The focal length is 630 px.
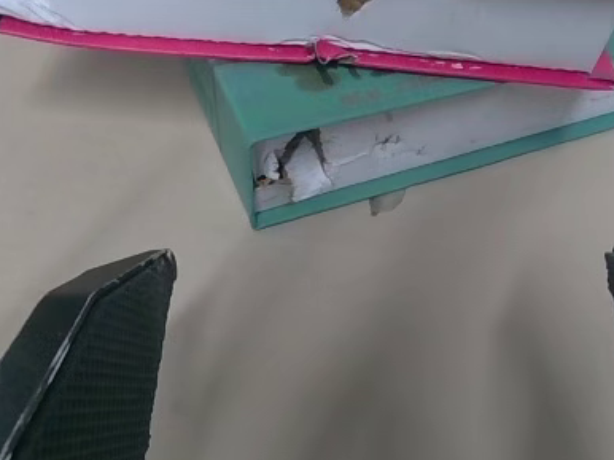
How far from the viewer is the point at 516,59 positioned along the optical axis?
0.480 ft

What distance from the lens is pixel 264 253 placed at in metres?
0.150

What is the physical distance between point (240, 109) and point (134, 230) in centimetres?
4.0

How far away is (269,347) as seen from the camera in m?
0.135

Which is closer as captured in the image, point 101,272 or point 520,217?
point 101,272

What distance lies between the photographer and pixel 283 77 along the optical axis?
0.144 meters

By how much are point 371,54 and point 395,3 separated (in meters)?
0.014

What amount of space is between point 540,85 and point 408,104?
44mm

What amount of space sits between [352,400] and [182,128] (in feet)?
0.285

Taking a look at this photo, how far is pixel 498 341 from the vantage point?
0.453 ft

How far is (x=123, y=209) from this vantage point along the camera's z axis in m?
0.154

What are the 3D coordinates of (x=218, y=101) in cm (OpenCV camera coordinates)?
(-2.1, -3.1, 15.0)

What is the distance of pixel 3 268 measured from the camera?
0.141m

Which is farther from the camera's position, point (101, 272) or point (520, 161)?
point (520, 161)

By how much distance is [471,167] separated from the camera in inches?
6.68

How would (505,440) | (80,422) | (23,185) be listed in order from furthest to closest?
(23,185) > (505,440) > (80,422)

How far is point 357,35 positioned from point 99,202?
0.241 feet

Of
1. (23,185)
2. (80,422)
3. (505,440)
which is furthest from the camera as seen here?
(23,185)

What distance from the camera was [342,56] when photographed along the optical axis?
0.468 feet

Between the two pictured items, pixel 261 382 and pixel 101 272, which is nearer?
pixel 101 272

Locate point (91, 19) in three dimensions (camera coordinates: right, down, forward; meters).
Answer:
(-0.049, -0.047, 0.142)

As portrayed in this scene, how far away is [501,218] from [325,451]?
0.248 ft

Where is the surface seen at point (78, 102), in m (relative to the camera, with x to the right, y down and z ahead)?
(-0.063, -0.035, 0.174)
